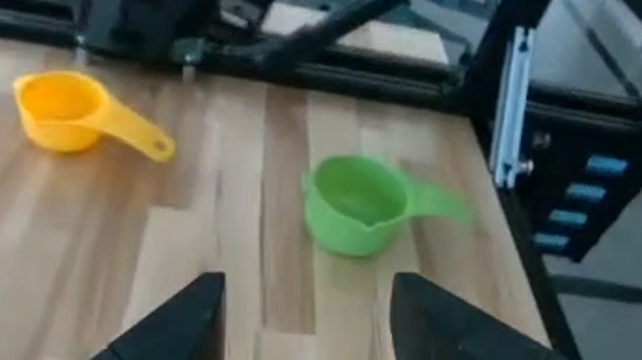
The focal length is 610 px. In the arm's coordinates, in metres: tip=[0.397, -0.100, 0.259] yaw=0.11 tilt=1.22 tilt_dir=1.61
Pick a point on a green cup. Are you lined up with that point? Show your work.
Green cup: pixel (362, 198)
Where the gripper would land if it went straight down: below the image
Gap right in the image ≈ 0.114 m
Gap up in the image ≈ 0.308 m
Image right, in the arm's axes = (cos(yaw), sin(yaw)) = (cos(0.11), sin(0.11)) = (0.994, 0.110)
Image up, in the arm's axes = (-sin(yaw), cos(yaw)) = (-0.110, 0.994)
Move = gap right × image right + gap up × image up = 0.114 × (0.994, 0.110) + 0.308 × (-0.110, 0.994) = (0.079, 0.319) m
New position = tip + move = (0.397, -0.100) + (0.079, 0.319) = (0.476, 0.219) m
Length of the move = √(0.079² + 0.319²) = 0.329 m
Lined up (within 0.02 m)? 0.329 ≥ 0.02, so no
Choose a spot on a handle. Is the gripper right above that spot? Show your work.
Handle: pixel (114, 120)
Where the gripper would land if it went straight down: below the image
Gap right in the image ≈ -0.095 m
Gap up in the image ≈ 0.343 m
Image right, in the arm's axes = (cos(yaw), sin(yaw)) = (cos(0.11), sin(0.11)) = (0.994, 0.110)
Image up, in the arm's axes = (-sin(yaw), cos(yaw)) = (-0.110, 0.994)
Move = gap right × image right + gap up × image up = -0.095 × (0.994, 0.110) + 0.343 × (-0.110, 0.994) = (-0.132, 0.330) m
New position = tip + move = (0.397, -0.100) + (-0.132, 0.330) = (0.265, 0.230) m
Length of the move = √((-0.132)² + 0.330²) = 0.355 m
Lined up (within 0.02 m)? 0.355 ≥ 0.02, so no
